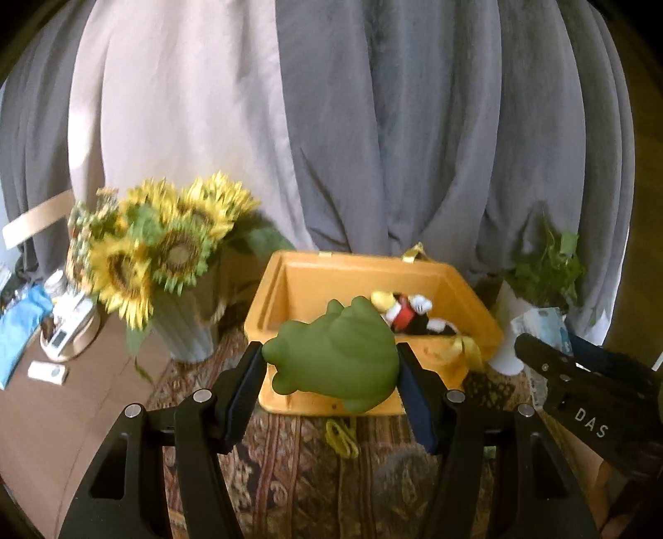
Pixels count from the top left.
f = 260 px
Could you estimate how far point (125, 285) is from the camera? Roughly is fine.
20 cm or so.
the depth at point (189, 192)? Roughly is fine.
I'd estimate 28 cm.
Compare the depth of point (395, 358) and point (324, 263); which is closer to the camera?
Point (395, 358) is nearer the lens.
